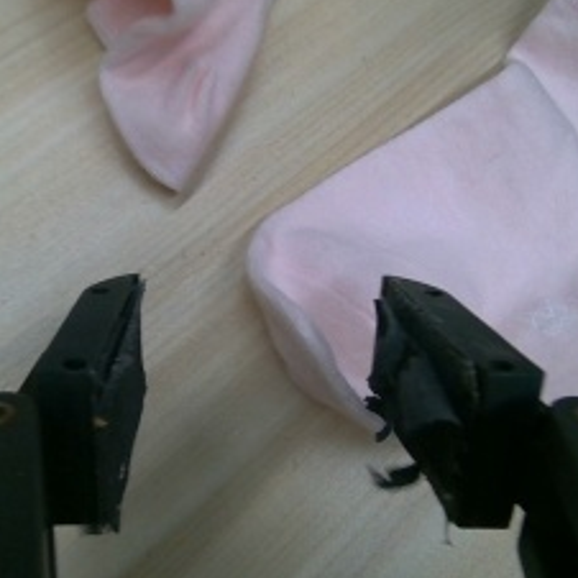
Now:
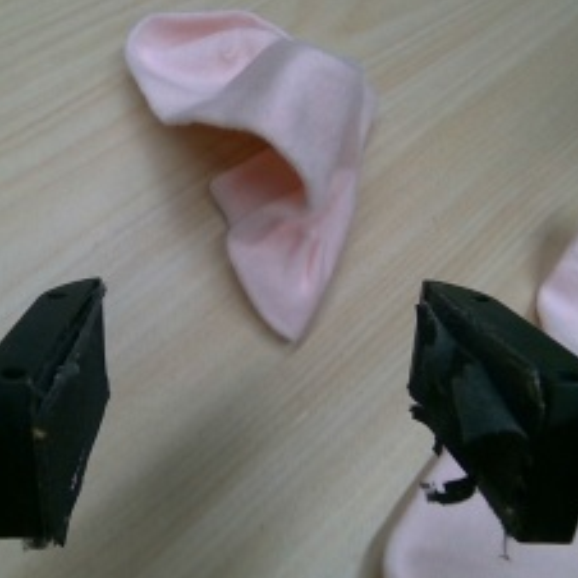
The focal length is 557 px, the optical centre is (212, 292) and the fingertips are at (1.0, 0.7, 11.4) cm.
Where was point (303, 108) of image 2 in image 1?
out of view
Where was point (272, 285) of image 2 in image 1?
[148, 122]
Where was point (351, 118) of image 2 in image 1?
out of view
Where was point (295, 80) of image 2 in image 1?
out of view
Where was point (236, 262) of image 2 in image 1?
[108, 98]
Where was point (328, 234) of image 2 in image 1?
[224, 61]
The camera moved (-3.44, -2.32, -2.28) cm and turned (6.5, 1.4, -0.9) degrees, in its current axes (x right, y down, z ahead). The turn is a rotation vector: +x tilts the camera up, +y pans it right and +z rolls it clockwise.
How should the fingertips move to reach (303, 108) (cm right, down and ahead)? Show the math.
Match in image 1: out of view, so can't triangulate
Depth ≈ 13.7 cm
Right of the camera = (x - centre x) × depth / focal length = (303 - 212) × 13.7 / 557 = 2.2 cm
Down from the camera = (y - centre y) × depth / focal length = (108 - 292) × 13.7 / 557 = -4.5 cm
From the fingertips = (right, down, depth) - fingertips = (2.2, -4.5, 13.7) - (1.0, 0.7, 11.4) = (1.2, -5.2, 2.3) cm
Between the fingers? no
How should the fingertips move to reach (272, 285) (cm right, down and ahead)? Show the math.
Match in image 1: (148, 122)
Lens distortion: small
Corrected for the turn = (148, 122) rotated by (-6.5, -1.4, 0.9) degrees = (138, 188)
Disparity in x = 138 - 272 = -134 px
Pixels from centre = 138 - 212 = -74 px
Depth = (focal length × move right - pixels from centre × move ahead) / disparity = (557 × (-3.44) - (-74) × (-2.28)) / (-134) = (-1916.08 - 168.72) / (-134) = -2084.8 / (-134) = 15.6 cm
Right of the camera = (x - centre x) × depth / focal length = (272 - 212) × 15.6 / 557 = 1.7 cm
Down from the camera = (y - centre y) × depth / focal length = (285 - 292) × 15.6 / 557 = -0.2 cm
From the fingertips = (right, down, depth) - fingertips = (1.7, -0.2, 15.6) - (1.0, 0.7, 11.4) = (0.7, -0.9, 4.2) cm
Between the fingers? no
